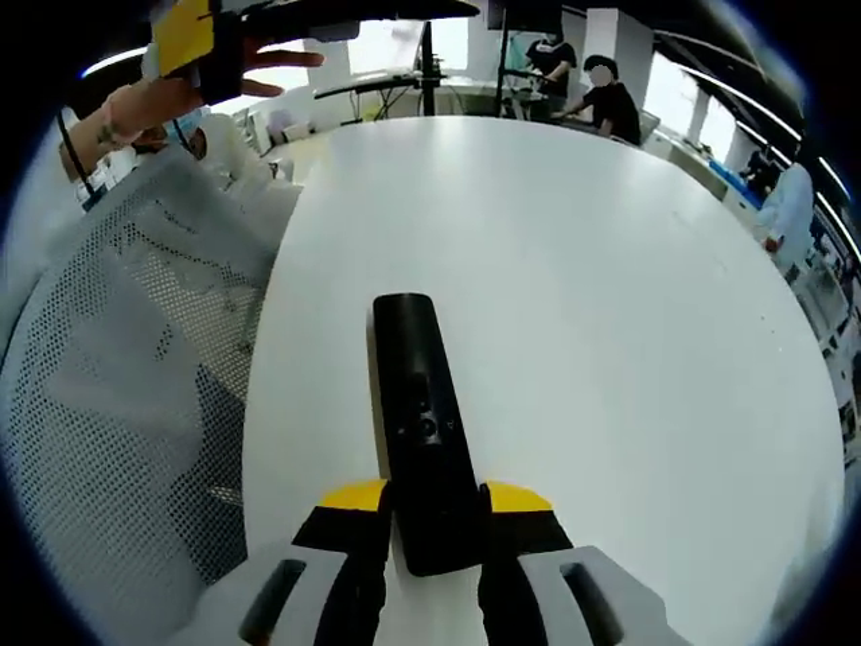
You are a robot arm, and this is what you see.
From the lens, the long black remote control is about 4.1 inches away.
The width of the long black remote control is 1.3 inches.
